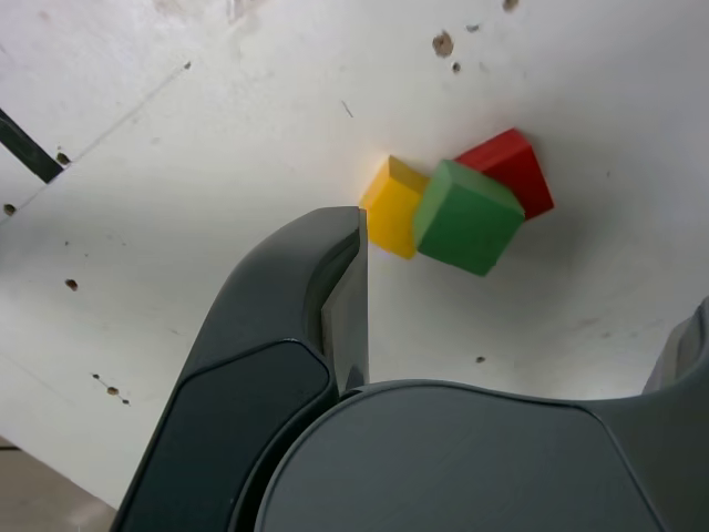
(1) Which lies at a shorter distance from the camera: point (417, 91) or point (135, 191)? Use a full sentence.
Solution: In this photo, of point (417, 91) and point (135, 191), the one closer to the camera is point (417, 91).
(2) Which lies at a shorter distance from the camera: the yellow cube located at (391, 207) or point (44, 357)? Use a full sentence.
Solution: In this photo, of the yellow cube located at (391, 207) and point (44, 357), the one closer to the camera is the yellow cube located at (391, 207).
(3) Which lies at a shorter distance from the camera: point (126, 340) or point (129, 74)? Use a full sentence.
Solution: In this photo, of point (126, 340) and point (129, 74), the one closer to the camera is point (129, 74).
